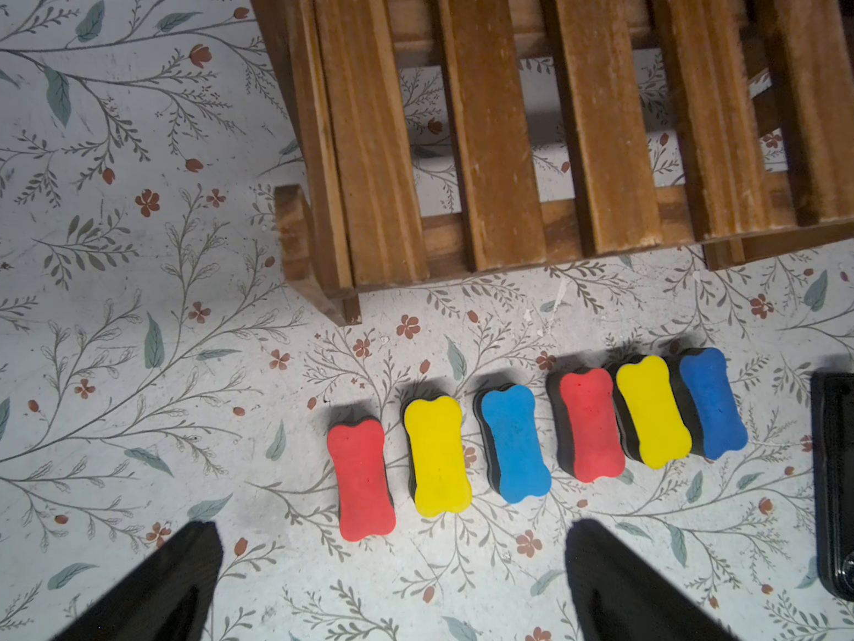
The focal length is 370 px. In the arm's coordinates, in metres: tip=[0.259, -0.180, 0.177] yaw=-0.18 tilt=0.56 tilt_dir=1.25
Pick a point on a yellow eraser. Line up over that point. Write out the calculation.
Yellow eraser: pixel (440, 486)
Going straight down, the gripper lands at: (367, 433)
Error right in the picture ≈ 0.047 m
Error up in the picture ≈ -0.033 m
Picture right, in the arm's axes = (cos(yaw), sin(yaw)) = (cos(-0.18), sin(-0.18)) = (0.984, -0.179)
Picture up, in the arm's axes = (-sin(yaw), cos(yaw)) = (0.179, 0.984)
Move = error right · picture right + error up · picture up = 0.047 · (0.984, -0.179) + (-0.033) · (0.179, 0.984) = (0.040, -0.041) m
Target = tip + move = (0.259, -0.180) + (0.040, -0.041) = (0.299, -0.221) m
Distance to move = √(0.040² + (-0.041)²) = 0.057 m
Lined up before the move (within 0.02 m)? 0.057 ≥ 0.02, so no
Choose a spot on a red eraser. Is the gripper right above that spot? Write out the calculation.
Red eraser: pixel (356, 443)
Going straight down, the gripper lands at: (367, 433)
Error right in the picture ≈ -0.007 m
Error up in the picture ≈ -0.006 m
Picture right, in the arm's axes = (cos(yaw), sin(yaw)) = (cos(-0.18), sin(-0.18)) = (0.984, -0.179)
Picture up, in the arm's axes = (-sin(yaw), cos(yaw)) = (0.179, 0.984)
Move = error right · picture right + error up · picture up = -0.007 · (0.984, -0.179) + (-0.006) · (0.179, 0.984) = (-0.008, -0.005) m
Target = tip + move = (0.259, -0.180) + (-0.008, -0.005) = (0.251, -0.185) m
Distance to move = √((-0.008)² + (-0.005)²) = 0.009 m
Lined up (within 0.02 m)? 0.009 < 0.02, so yes
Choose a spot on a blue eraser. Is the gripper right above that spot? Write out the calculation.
Blue eraser: pixel (520, 477)
Going straight down, the gripper lands at: (367, 433)
Error right in the picture ≈ 0.101 m
Error up in the picture ≈ -0.029 m
Picture right, in the arm's axes = (cos(yaw), sin(yaw)) = (cos(-0.18), sin(-0.18)) = (0.984, -0.179)
Picture up, in the arm's axes = (-sin(yaw), cos(yaw)) = (0.179, 0.984)
Move = error right · picture right + error up · picture up = 0.101 · (0.984, -0.179) + (-0.029) · (0.179, 0.984) = (0.094, -0.047) m
Target = tip + move = (0.259, -0.180) + (0.094, -0.047) = (0.353, -0.227) m
Distance to move = √(0.094² + (-0.047)²) = 0.105 m
Lined up (within 0.02 m)? 0.105 ≥ 0.02, so no
